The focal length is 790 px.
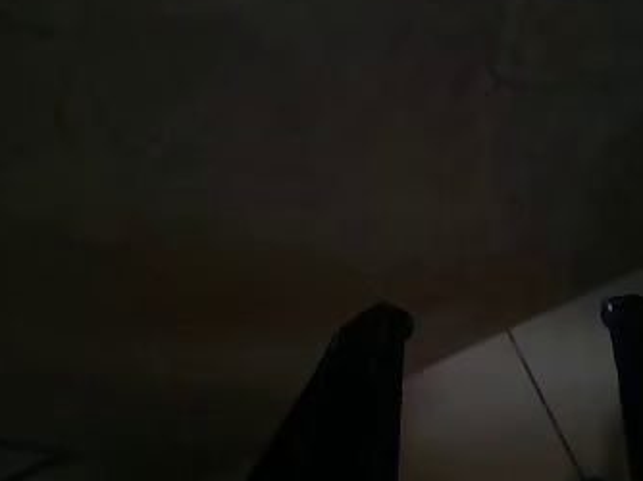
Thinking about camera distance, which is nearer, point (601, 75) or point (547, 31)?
point (547, 31)

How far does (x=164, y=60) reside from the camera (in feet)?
0.740

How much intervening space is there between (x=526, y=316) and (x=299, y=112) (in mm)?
448

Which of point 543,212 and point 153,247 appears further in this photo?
point 543,212

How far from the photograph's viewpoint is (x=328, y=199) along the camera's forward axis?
331 mm

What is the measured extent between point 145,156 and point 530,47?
0.142 meters

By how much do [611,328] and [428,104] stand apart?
0.661ft

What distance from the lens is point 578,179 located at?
0.411 m

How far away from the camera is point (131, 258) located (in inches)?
12.52

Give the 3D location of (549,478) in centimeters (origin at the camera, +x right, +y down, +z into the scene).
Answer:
(19.6, 20.4, 65.6)

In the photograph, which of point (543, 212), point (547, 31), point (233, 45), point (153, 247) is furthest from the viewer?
point (543, 212)

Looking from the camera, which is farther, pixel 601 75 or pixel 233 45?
pixel 601 75

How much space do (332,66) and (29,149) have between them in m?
0.093

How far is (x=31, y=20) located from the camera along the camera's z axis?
19.9 centimetres

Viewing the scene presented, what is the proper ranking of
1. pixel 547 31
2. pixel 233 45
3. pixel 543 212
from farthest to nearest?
pixel 543 212 > pixel 547 31 > pixel 233 45

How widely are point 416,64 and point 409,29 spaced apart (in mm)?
20

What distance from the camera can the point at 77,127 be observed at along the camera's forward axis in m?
0.239

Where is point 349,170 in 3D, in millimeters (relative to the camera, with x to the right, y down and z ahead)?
(12, -28, 315)

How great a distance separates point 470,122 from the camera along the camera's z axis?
31.4 cm

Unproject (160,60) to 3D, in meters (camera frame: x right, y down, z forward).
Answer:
(-0.044, -0.051, 0.225)

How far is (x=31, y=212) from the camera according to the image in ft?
0.880

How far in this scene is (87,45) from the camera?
0.211m

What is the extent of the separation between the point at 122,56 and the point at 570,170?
0.840 feet
